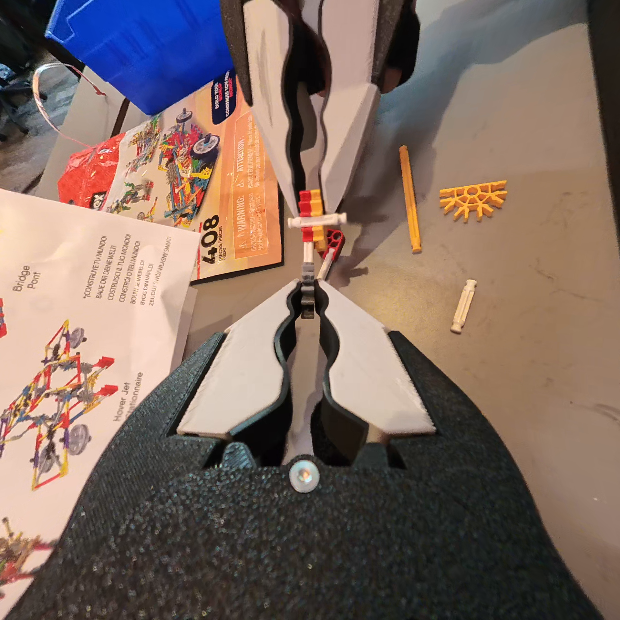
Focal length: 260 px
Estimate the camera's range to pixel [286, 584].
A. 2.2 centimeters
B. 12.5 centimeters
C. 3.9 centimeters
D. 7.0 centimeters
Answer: C
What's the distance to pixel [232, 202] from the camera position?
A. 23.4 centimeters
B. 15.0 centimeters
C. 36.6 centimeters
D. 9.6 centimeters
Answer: A
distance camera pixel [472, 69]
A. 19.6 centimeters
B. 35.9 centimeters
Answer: A
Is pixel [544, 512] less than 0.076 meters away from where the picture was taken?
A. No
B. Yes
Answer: A
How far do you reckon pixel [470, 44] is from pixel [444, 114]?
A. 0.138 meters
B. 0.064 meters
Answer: B
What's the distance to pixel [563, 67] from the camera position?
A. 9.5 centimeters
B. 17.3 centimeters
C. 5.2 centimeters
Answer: B
